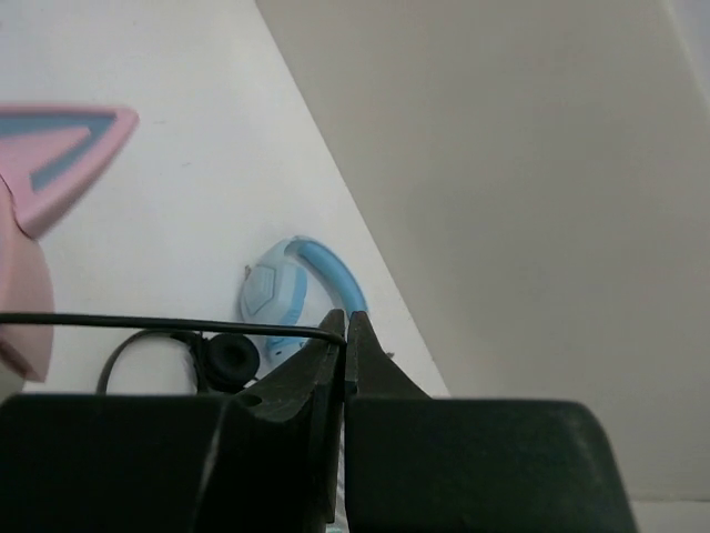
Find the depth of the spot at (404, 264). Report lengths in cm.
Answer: The camera is 84.0 cm from the spot at (404, 264).
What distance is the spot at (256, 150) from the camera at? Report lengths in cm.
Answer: Close to 69.9 cm.
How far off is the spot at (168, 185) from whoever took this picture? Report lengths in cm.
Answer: 56.4 cm, roughly.
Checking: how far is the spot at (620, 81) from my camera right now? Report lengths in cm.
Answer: The camera is 56.1 cm from the spot at (620, 81).
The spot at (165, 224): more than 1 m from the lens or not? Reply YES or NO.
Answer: NO.
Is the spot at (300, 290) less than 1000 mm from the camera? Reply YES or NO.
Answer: YES.
